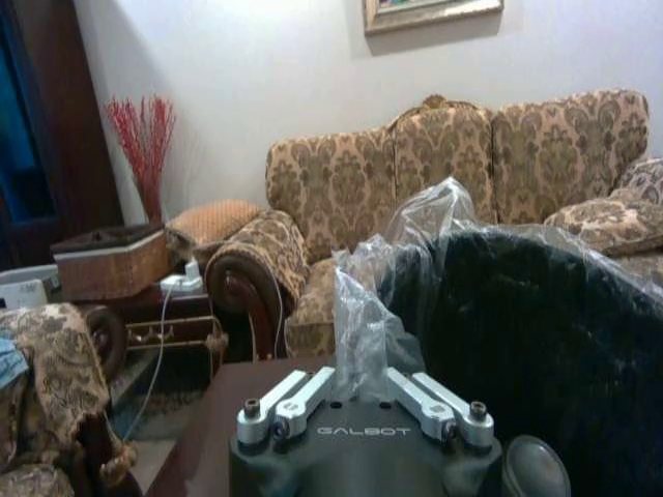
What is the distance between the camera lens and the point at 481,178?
182.1 centimetres

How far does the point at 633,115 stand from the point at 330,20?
1660 millimetres

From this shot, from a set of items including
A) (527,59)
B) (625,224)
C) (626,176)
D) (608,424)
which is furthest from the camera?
(527,59)

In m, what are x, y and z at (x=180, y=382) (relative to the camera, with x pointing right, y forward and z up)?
(-0.777, 1.695, -0.500)

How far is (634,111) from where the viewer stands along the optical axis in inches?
66.79

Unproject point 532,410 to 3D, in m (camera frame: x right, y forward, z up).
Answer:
(0.193, 0.325, -0.117)

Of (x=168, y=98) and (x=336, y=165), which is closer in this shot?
(x=336, y=165)

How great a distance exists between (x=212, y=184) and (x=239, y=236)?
0.88 m

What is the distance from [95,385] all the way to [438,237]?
1087 mm

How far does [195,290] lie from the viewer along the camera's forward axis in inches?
63.22

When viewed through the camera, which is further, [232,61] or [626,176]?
[232,61]

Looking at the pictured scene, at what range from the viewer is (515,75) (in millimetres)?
2000

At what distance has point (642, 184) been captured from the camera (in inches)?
62.60

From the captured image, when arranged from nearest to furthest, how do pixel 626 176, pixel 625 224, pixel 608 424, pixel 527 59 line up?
pixel 608 424, pixel 625 224, pixel 626 176, pixel 527 59

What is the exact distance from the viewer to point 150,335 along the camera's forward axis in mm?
1632

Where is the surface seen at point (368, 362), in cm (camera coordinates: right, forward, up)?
(2.2, 22.0, -5.5)

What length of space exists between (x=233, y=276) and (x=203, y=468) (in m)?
0.81

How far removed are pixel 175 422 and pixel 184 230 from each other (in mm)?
749

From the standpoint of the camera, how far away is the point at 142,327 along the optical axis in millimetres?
1632

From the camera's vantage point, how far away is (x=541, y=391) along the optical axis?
32.1 cm

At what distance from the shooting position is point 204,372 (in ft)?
5.55

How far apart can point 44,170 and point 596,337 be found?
8.515 ft

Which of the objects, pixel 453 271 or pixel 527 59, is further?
pixel 527 59
